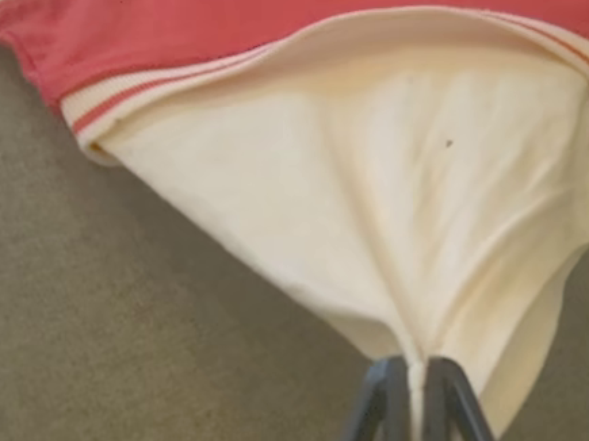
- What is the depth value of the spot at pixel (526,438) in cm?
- 18cm.
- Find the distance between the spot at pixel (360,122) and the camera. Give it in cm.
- 16cm.
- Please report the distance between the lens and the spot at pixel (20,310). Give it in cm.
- 18cm.
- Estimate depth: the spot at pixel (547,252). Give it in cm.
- 13cm.
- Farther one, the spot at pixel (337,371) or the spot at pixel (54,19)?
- The spot at pixel (54,19).
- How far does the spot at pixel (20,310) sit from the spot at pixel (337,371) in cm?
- 8cm.
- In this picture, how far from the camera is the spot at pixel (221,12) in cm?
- 21cm.
